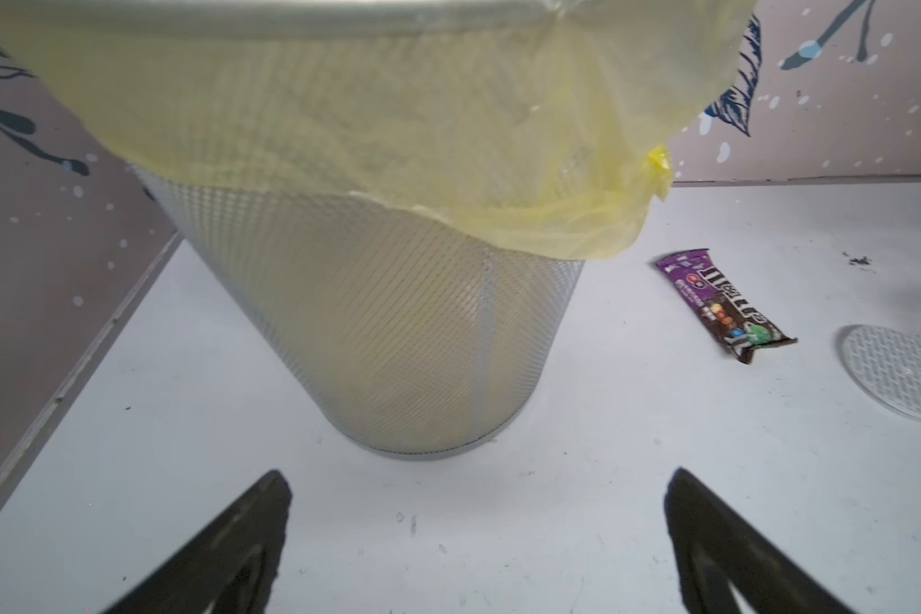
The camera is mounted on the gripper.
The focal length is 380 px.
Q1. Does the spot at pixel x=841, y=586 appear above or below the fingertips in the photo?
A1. Below.

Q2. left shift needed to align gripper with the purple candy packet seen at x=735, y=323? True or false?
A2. False.

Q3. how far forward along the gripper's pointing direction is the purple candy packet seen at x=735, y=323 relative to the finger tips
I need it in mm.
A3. 224

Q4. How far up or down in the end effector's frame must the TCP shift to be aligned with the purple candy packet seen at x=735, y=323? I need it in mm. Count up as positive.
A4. -106

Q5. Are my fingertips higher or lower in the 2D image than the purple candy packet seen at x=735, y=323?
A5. Lower.

